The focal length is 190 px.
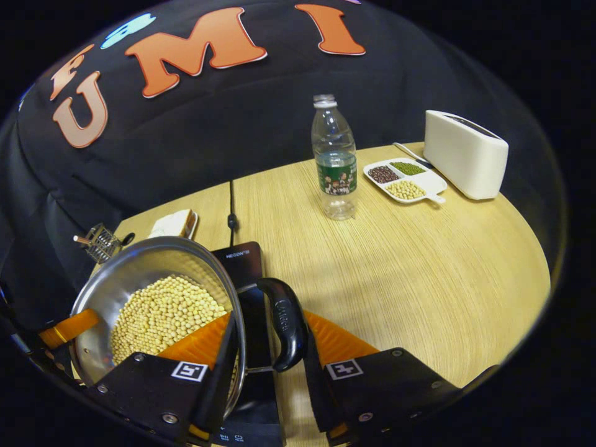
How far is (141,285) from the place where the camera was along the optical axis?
177mm

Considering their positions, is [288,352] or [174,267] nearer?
[288,352]

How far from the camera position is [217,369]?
0.190 feet

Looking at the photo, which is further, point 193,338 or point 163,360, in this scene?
point 193,338

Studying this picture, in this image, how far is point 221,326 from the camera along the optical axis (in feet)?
0.346

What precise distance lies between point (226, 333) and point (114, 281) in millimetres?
218

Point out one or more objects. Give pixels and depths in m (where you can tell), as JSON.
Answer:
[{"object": "white toaster", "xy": [464, 154]}, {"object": "water bottle", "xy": [334, 158]}, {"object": "pot", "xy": [133, 272], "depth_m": 0.169}, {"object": "cable", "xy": [231, 216]}, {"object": "cooktop", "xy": [246, 261], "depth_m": 0.233}, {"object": "wooden table", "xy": [424, 267]}]

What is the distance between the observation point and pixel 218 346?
8.1cm

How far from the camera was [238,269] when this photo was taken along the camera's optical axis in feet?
0.739

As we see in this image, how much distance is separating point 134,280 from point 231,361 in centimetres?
21.0

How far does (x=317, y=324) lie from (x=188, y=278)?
0.163 metres

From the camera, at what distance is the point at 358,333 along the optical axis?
0.589ft

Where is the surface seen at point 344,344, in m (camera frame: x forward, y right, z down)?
(0.088, 0.033, 0.081)

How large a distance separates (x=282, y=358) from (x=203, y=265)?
120 mm

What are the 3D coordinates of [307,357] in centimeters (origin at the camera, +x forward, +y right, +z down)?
(8.4, 1.1, 9.0)

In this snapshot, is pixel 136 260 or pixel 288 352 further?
pixel 136 260

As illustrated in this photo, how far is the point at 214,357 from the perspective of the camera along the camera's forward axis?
69mm

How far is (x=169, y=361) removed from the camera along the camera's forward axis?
4.7 centimetres
